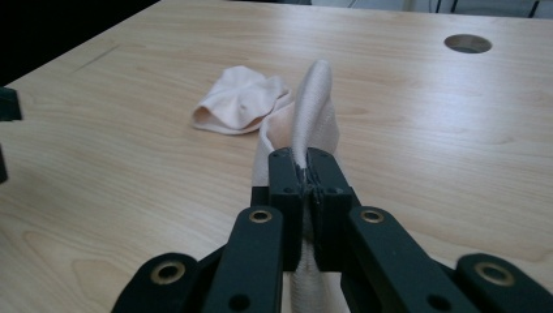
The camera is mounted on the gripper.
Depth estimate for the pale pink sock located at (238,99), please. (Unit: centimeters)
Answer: About 27.9 centimeters.
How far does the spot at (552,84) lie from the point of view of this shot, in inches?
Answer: About 10.6 inches.
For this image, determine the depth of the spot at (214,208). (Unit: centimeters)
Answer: About 21.4 centimeters.
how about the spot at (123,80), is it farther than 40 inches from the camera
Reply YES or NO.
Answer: NO.
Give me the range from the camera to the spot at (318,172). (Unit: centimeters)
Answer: About 8.7 centimeters.
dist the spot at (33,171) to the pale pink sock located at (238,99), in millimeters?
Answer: About 203 millimeters.
